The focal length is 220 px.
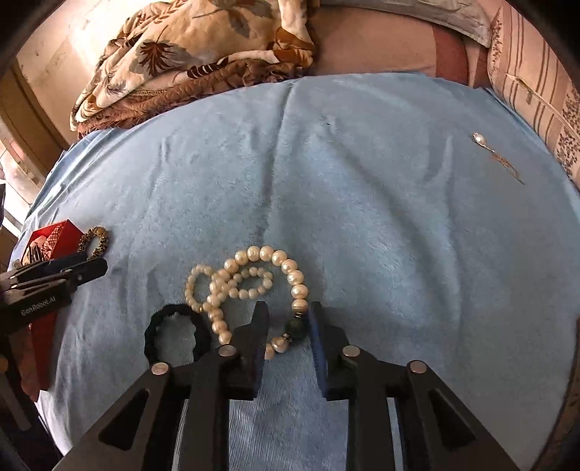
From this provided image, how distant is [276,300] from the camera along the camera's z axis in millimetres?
134

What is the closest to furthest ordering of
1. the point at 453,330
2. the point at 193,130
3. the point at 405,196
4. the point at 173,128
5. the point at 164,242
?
the point at 453,330, the point at 405,196, the point at 164,242, the point at 193,130, the point at 173,128

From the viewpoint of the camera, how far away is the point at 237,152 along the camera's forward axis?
215 millimetres

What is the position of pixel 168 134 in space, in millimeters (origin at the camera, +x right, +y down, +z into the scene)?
(-188, -184, 284)

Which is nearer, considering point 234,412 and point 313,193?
point 234,412

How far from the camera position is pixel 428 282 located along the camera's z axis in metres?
0.116

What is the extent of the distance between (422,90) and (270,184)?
0.315 metres

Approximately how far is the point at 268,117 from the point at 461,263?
0.255 m

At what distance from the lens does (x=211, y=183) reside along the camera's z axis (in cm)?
19.9

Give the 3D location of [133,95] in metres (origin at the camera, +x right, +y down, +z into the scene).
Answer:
(-0.357, -0.361, 0.331)

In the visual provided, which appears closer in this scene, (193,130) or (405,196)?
(405,196)

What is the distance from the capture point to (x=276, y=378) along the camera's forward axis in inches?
4.32

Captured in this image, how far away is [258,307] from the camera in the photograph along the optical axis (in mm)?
116

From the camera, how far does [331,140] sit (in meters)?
0.196

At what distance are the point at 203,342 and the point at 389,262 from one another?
126mm

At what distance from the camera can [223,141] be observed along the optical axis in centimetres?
23.2
